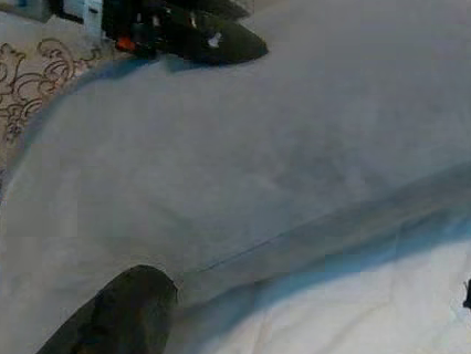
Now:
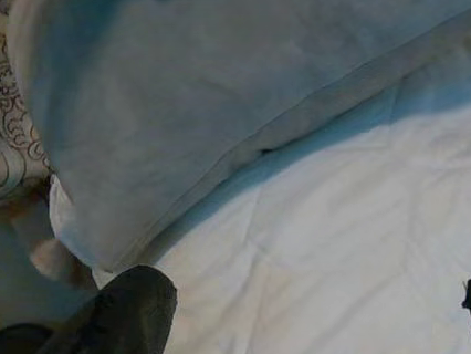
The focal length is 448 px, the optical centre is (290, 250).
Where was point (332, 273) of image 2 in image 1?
[326, 300]
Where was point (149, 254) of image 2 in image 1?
hidden
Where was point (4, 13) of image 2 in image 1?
[45, 55]
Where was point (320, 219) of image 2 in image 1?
hidden
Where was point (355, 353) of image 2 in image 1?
out of view
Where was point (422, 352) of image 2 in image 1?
out of view
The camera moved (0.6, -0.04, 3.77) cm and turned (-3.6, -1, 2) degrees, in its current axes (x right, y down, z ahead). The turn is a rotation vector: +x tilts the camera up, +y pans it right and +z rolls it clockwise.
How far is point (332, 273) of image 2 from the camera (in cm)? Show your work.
Match in image 1: (326, 300)
Lens distortion: small
With the camera's turn undone = (326, 300) rotated by (3.6, 1, -2) degrees = (335, 270)
Shift in x = 335 - 332 = 3 px, too small to triangulate
Estimated depth ≈ 28.8 cm
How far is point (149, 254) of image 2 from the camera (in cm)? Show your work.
Match in image 1: hidden, so can't triangulate
Estimated depth ≈ 34.5 cm
